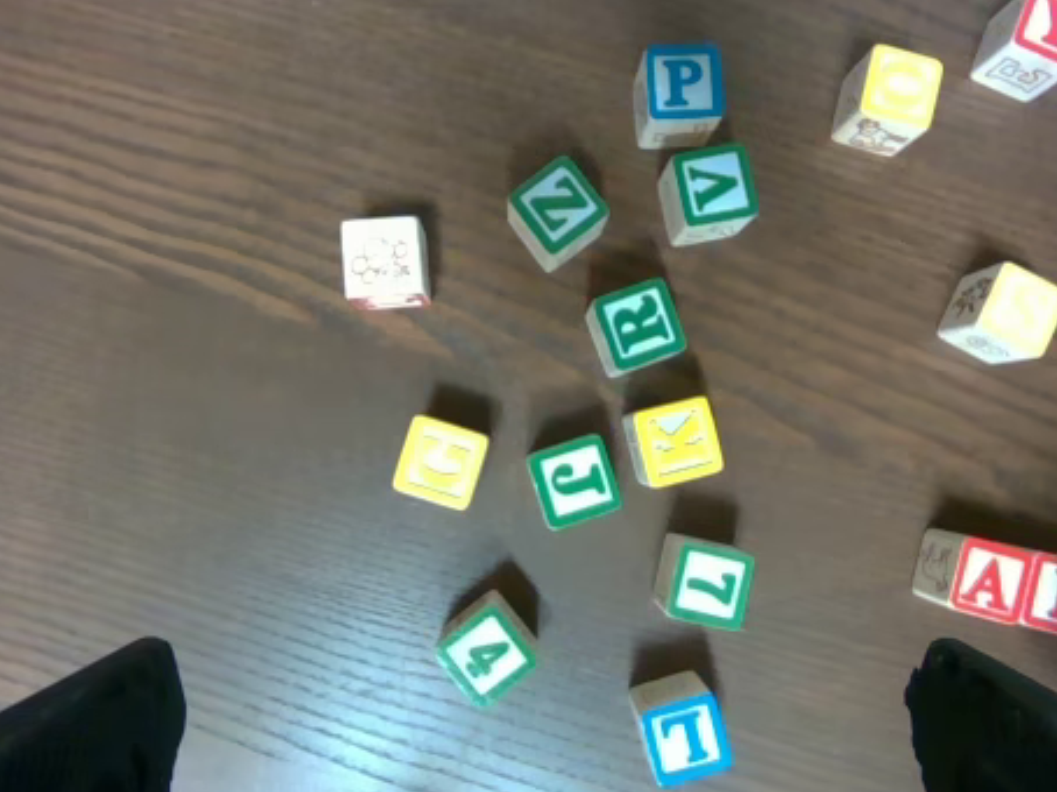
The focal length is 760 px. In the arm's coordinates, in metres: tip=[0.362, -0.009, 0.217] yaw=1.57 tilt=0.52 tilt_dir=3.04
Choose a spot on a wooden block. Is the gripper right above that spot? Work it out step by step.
Wooden block: pixel (485, 646)
Spot straight below the gripper: (506, 529)
Offset right in the picture ≈ -0.008 m
Offset up in the picture ≈ -0.042 m
Picture right, in the arm's axes = (cos(yaw), sin(yaw)) = (cos(1.57), sin(1.57)) = (0.001, 1.000)
Picture up, in the arm's axes = (-sin(yaw), cos(yaw)) = (-1.000, 0.001)
Move = offset right · picture right + offset up · picture up = -0.008 · (0.001, 1.000) + (-0.042) · (-1.000, 0.001) = (0.042, -0.008) m
Target = tip + move = (0.362, -0.009) + (0.042, -0.008) = (0.404, -0.017) m
Distance to move = √(0.042² + (-0.008)²) = 0.043 m
Lined up (within 0.02 m)? 0.043 ≥ 0.02, so no
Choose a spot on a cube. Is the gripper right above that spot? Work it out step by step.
Cube: pixel (1004, 313)
Spot straight below the gripper: (506, 529)
Offset right in the picture ≈ 0.195 m
Offset up in the picture ≈ 0.090 m
Picture right, in the arm's axes = (cos(yaw), sin(yaw)) = (cos(1.57), sin(1.57)) = (0.001, 1.000)
Picture up, in the arm's axes = (-sin(yaw), cos(yaw)) = (-1.000, 0.001)
Move = offset right · picture right + offset up · picture up = 0.195 · (0.001, 1.000) + 0.090 · (-1.000, 0.001) = (-0.090, 0.195) m
Target = tip + move = (0.362, -0.009) + (-0.090, 0.195) = (0.272, 0.186) m
Distance to move = √((-0.090)² + 0.195²) = 0.215 m
Lined up (within 0.02 m)? 0.215 ≥ 0.02, so no
